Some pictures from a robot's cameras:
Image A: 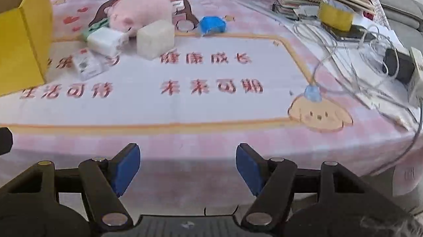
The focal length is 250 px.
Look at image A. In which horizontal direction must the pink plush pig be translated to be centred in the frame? Right
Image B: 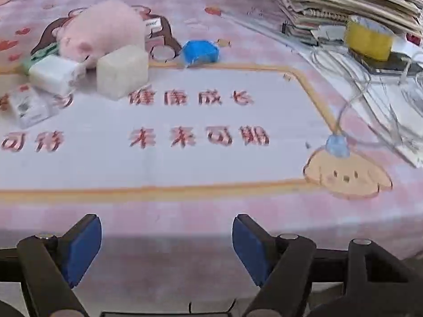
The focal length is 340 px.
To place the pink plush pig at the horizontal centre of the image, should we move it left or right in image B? Right
